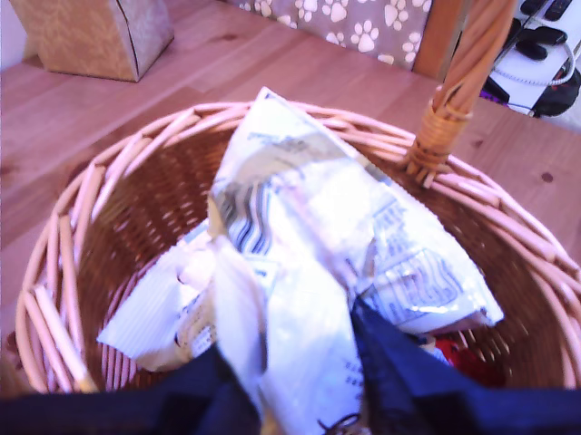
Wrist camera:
- Work out whether the whitish-silver bag at pixel (300, 262) or the surface at (489, 46) is the more distant one.
- Farther: the surface at (489, 46)
- Work out whether the surface at (140, 86) or the surface at (229, 210) is the more distant one.
- Farther: the surface at (140, 86)
- Work out whether the surface at (141, 97) or the surface at (288, 197) is the more distant one.
- Farther: the surface at (141, 97)
- Work out whether the surface at (428, 417) or the surface at (530, 275) is the more distant one.
- Farther: the surface at (530, 275)
- Let me check the distance from the whitish-silver bag at pixel (300, 262) to the surface at (530, 275).
- roughly 102 mm
- What's the straight distance from the surface at (229, 210) over to the surface at (140, 86)?
- Around 382 mm.
- distance from the surface at (489, 46) to the surface at (288, 197)?
- Close to 87 mm.
- From the surface at (428, 417), how far is the surface at (141, 97)?
- My estimate is 438 mm.
